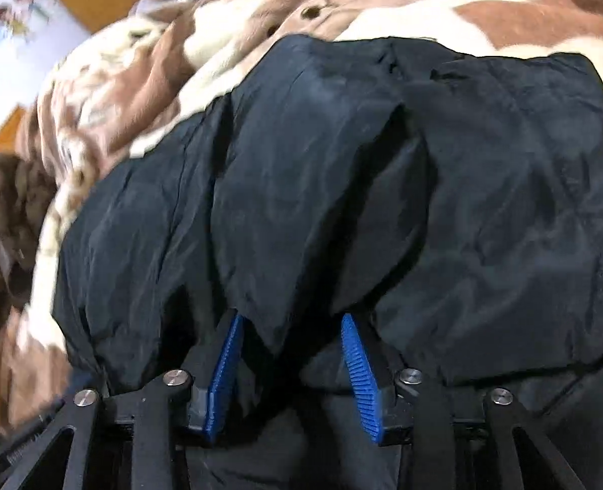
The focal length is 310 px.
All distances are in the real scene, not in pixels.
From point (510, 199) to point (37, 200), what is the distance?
818 mm

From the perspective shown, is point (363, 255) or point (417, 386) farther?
point (363, 255)

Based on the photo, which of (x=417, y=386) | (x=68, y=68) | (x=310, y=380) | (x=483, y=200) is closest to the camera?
(x=417, y=386)

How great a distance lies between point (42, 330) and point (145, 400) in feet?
1.89

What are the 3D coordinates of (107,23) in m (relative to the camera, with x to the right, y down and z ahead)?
(-1.433, -1.650, 1.513)

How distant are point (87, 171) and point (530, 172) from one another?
2.281ft

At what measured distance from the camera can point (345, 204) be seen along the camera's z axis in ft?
0.37

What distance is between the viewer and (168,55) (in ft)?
1.53

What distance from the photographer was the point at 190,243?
0.14 m

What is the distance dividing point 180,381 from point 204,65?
0.54 meters

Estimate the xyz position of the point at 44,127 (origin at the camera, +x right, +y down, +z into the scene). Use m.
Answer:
(-0.701, -0.319, 0.581)

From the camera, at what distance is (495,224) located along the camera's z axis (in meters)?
0.10

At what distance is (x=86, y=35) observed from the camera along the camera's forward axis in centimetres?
151.7

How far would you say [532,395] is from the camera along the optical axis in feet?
0.29

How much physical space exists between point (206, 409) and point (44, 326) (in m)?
0.57

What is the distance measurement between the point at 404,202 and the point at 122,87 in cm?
62.0

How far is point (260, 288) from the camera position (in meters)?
0.12

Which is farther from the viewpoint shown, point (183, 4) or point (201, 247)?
point (183, 4)

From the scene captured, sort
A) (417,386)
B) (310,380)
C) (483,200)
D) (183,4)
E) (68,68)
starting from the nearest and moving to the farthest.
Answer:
(417,386)
(483,200)
(310,380)
(68,68)
(183,4)

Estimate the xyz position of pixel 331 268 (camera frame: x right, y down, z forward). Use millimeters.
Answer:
(12, 9, 123)

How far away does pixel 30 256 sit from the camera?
48.3cm

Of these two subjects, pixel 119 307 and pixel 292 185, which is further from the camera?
pixel 119 307

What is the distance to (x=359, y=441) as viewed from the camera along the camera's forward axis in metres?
0.12
